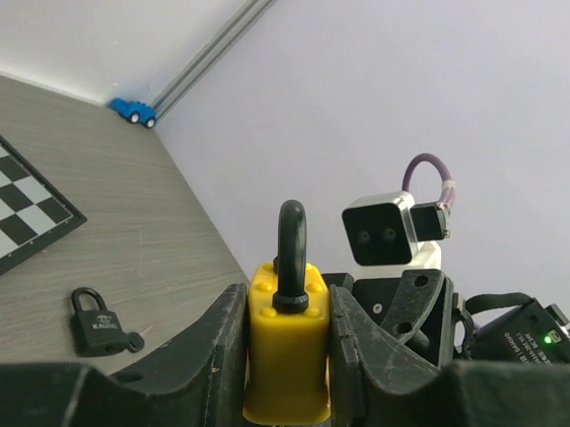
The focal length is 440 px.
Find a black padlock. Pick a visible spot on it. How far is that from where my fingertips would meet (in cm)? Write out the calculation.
Where the fingertips would meet: pixel (283, 298), depth ~ 14.9 cm
Black padlock: pixel (100, 337), depth ~ 49.1 cm
Ahead = object depth - fingertip depth = 49.1 - 14.9 = 34.2 cm
Right of the fingertips ~ -21.3 cm
Down from the fingertips ~ 8.6 cm
Total distance = sqrt(ahead**2 + right**2 + down**2) = sqrt(34.2**2 + (-21.3)**2 + 8.6**2) = 41.2 cm
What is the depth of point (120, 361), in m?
0.52
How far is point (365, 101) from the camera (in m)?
0.83
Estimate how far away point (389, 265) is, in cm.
28.1
